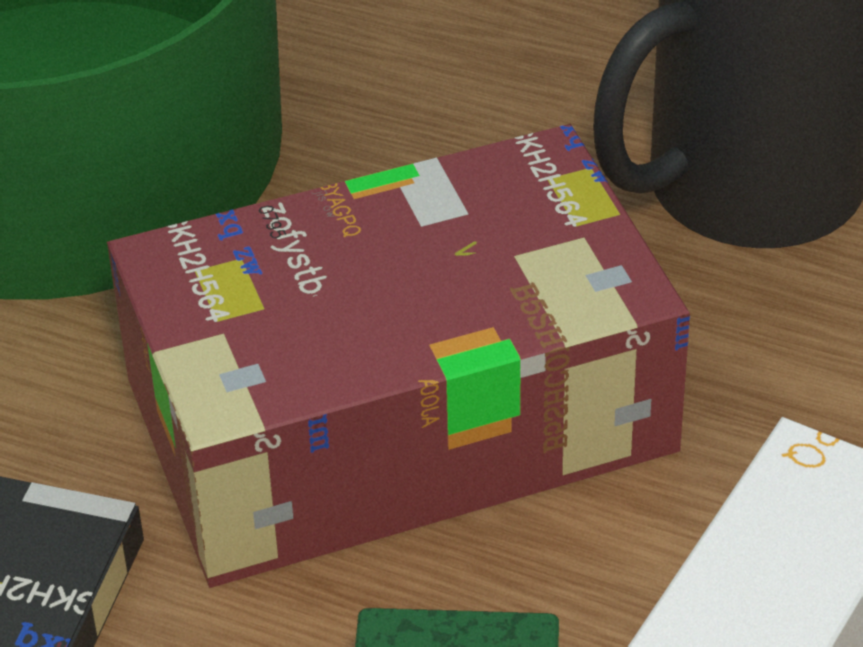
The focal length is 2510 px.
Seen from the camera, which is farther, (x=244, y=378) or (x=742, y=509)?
(x=244, y=378)

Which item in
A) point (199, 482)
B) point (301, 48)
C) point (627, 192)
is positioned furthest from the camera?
point (301, 48)

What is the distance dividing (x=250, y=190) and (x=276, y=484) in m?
0.169

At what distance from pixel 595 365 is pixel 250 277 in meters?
0.110

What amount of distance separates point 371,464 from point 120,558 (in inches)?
3.24

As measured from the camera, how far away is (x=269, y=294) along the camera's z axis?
2.514 feet

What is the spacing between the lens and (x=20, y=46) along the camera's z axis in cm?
95.2

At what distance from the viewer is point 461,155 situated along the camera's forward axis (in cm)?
81.0

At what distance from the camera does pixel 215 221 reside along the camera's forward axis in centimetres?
79.0

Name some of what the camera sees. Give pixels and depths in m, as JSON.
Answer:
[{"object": "mug", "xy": [744, 117], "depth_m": 0.830}]

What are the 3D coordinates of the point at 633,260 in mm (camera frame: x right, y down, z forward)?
(62, -20, 773)

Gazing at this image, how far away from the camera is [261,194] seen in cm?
89.4

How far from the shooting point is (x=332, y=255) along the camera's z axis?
77.8cm

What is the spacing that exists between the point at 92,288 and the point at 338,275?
123 mm

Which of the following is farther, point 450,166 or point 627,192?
point 627,192

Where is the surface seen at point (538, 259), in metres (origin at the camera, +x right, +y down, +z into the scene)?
(0.033, -0.020, 0.775)

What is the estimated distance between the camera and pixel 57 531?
2.499ft

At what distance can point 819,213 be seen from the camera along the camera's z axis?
863 mm
